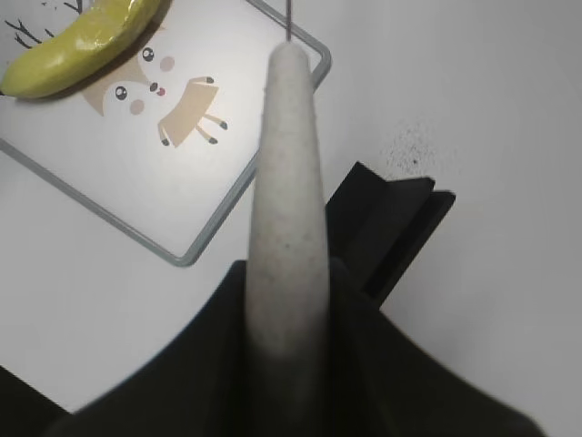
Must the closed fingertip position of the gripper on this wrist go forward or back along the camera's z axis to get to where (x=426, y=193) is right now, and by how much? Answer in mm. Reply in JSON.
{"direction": "forward", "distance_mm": 136}

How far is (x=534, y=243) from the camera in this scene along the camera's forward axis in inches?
14.58

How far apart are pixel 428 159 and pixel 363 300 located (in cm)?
29.7

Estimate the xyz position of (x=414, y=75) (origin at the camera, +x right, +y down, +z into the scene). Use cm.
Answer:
(9.9, -10.3, 36.5)

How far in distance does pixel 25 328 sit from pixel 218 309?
14.28 inches

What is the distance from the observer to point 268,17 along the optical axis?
359mm

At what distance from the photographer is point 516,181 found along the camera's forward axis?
368 mm

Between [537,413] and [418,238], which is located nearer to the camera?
[418,238]

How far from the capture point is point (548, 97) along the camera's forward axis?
365mm

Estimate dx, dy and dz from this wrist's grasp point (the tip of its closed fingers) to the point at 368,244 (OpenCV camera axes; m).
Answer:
(0.051, 0.003, 0.175)

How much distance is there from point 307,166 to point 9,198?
35.5 cm

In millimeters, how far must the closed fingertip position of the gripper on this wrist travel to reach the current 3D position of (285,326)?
33

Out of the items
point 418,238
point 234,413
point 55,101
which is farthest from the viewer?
point 55,101

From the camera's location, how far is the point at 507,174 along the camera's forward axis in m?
0.37

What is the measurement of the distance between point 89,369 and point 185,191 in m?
0.17

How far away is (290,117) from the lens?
10.6cm

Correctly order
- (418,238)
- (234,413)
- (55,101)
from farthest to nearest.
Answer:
1. (55,101)
2. (418,238)
3. (234,413)

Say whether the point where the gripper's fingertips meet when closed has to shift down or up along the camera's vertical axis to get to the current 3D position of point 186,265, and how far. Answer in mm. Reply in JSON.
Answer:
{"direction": "down", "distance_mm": 27}

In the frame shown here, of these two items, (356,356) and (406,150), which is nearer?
(356,356)

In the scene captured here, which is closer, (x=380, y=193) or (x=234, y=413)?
(x=234, y=413)

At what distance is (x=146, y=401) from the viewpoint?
0.06m

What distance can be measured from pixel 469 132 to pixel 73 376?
15.22 inches

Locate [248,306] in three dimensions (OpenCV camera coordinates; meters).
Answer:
(-0.009, 0.022, 0.093)

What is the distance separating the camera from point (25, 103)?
0.36 metres

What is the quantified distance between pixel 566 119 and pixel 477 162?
0.08 m

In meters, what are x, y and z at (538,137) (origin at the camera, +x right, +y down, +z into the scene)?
(0.200, -0.053, 0.367)

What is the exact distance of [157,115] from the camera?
0.36 m
